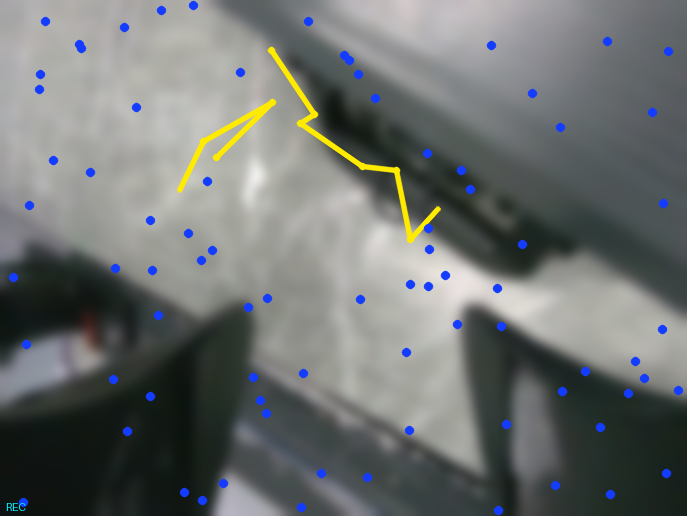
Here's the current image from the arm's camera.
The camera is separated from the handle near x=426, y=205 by 21.5 cm.
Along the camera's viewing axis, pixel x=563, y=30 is 10.4 cm out.
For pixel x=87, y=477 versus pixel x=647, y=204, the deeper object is pixel x=647, y=204.
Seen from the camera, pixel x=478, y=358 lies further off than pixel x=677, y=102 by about 2.8 cm.
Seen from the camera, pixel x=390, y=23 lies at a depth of 12.8 cm.
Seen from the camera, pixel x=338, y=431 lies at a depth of 31.4 cm.
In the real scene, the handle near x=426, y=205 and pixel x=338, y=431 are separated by 17.7 cm, point to point.
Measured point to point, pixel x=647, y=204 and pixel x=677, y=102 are 2.2 cm apart.
